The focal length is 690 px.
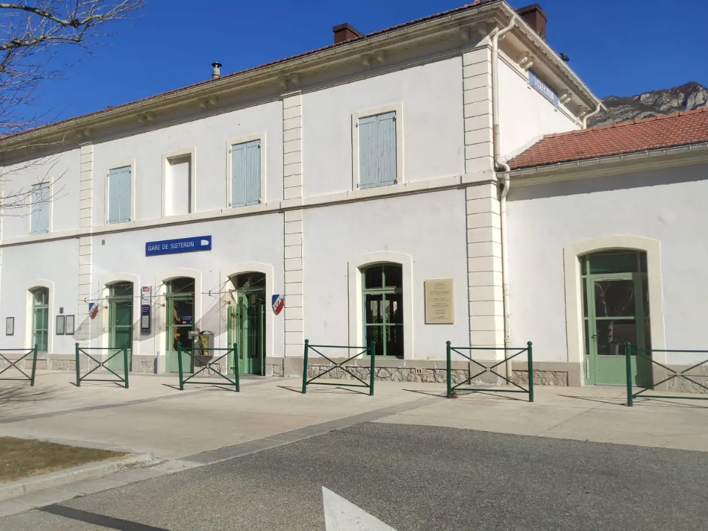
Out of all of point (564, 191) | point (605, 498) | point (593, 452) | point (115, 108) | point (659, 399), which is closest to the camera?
point (605, 498)

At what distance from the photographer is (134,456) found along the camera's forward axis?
6523 mm

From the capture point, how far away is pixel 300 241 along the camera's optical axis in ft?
47.5

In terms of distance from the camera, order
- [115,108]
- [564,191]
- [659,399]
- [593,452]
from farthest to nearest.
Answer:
[115,108] > [564,191] > [659,399] > [593,452]

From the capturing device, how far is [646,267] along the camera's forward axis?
11.7 m

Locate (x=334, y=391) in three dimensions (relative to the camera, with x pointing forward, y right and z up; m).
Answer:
(12.08, -0.35, -2.20)

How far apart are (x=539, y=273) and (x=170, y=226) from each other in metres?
8.74

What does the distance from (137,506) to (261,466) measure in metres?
1.48

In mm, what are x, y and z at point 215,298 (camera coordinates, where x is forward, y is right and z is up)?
(15635, -3175, -755)

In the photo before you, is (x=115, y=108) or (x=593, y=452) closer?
(x=593, y=452)

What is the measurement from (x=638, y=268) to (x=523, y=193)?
2.35 metres

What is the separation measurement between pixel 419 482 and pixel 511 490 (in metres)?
0.74

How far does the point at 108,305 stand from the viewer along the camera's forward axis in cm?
1736

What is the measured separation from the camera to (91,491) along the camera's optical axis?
18.2ft

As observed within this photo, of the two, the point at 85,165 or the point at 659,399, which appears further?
the point at 85,165

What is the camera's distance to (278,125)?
1510cm

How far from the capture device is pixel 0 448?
6812 millimetres

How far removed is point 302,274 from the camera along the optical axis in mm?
14415

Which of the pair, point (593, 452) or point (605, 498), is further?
point (593, 452)

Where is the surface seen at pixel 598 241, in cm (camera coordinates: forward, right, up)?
(1195, 414, 40)

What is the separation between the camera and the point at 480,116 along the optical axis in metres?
12.6

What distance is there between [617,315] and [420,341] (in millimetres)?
3429

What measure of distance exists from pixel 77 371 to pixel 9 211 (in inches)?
312
